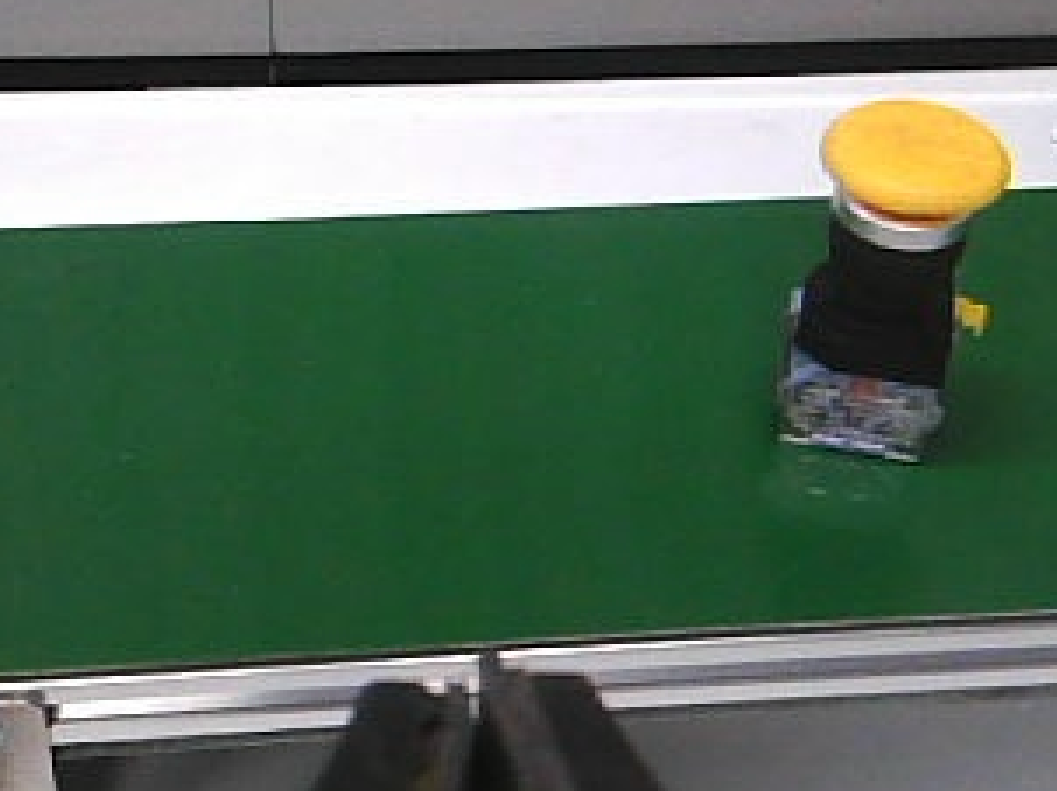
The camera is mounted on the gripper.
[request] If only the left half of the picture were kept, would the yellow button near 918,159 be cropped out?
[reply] Yes
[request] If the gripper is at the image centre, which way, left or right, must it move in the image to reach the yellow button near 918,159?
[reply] Right
